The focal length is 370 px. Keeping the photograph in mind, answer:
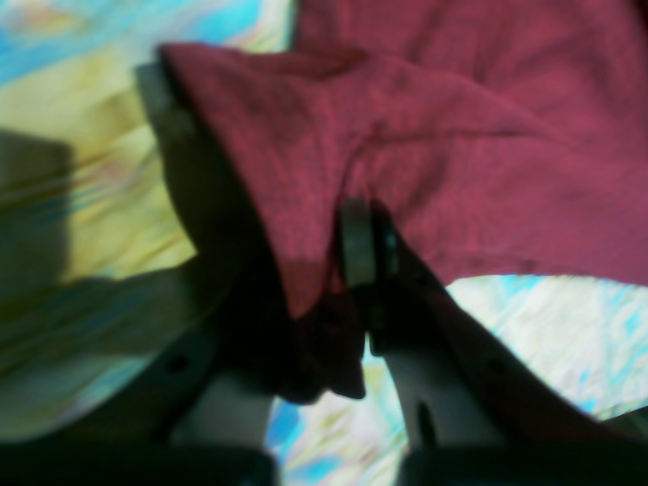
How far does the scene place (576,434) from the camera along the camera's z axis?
50 millimetres

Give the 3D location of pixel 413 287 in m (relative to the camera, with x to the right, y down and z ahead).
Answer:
(0.020, 0.010, 0.082)

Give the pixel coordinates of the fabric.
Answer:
(448, 155)

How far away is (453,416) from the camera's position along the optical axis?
65 mm

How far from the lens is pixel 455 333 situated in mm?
69

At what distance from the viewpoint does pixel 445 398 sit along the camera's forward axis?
0.07 metres

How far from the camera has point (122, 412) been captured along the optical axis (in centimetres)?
5.6

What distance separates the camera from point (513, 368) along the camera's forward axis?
6.1 cm

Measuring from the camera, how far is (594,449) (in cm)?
4.0

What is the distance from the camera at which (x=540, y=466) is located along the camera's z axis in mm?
39
